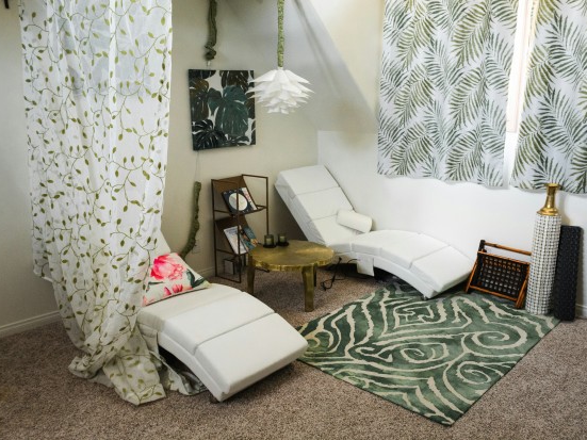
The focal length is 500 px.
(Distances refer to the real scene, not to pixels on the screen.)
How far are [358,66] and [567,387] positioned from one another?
105 inches

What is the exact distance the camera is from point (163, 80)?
7.56 feet

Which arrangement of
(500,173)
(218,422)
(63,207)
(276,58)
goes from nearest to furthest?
(218,422), (63,207), (500,173), (276,58)

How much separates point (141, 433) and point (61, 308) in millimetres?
1069

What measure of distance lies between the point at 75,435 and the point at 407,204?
3.00 m

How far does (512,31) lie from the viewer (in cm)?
332

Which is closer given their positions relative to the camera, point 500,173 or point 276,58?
point 500,173

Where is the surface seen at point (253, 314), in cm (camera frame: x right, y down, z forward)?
(-22, 52, 276)

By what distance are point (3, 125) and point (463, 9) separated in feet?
10.1

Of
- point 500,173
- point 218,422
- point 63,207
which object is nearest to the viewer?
point 218,422

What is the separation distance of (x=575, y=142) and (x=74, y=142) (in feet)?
9.87

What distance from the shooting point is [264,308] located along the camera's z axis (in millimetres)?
2836

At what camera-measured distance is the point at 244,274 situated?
431 centimetres

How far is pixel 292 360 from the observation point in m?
2.64

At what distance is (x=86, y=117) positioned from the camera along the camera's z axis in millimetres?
2515

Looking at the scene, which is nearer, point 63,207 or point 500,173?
point 63,207

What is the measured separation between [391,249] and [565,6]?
194cm

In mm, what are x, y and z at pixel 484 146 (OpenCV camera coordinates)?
(1384, -533, 3627)

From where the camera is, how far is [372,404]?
8.02 ft

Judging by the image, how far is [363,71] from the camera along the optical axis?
4028 millimetres

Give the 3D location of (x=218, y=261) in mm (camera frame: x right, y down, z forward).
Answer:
(-638, 356, 4326)

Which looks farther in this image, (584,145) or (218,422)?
(584,145)

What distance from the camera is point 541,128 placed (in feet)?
10.9
